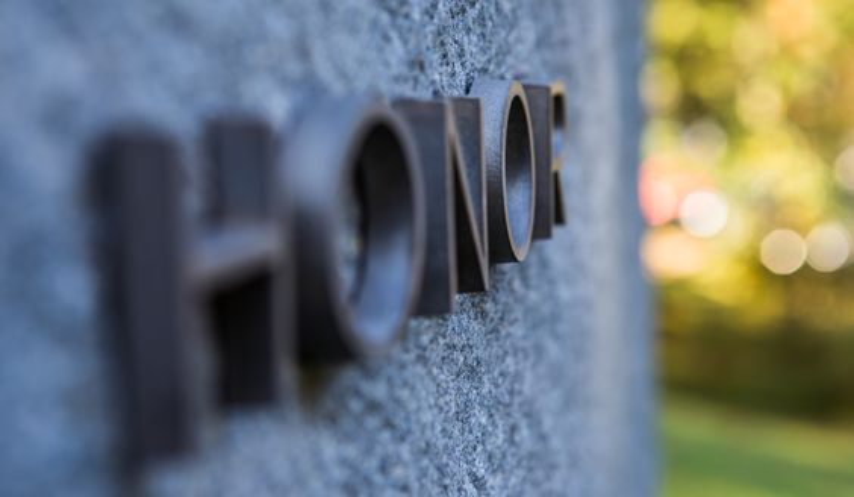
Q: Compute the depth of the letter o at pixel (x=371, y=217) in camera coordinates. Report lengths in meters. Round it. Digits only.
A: 0.55
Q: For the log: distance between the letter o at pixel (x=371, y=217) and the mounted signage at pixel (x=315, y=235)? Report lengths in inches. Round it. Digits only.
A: 3
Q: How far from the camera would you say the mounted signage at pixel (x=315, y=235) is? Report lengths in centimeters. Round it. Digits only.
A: 47
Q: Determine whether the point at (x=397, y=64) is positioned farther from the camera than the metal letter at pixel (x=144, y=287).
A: yes
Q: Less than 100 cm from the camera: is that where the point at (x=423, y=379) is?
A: yes
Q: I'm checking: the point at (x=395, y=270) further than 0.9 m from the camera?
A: no
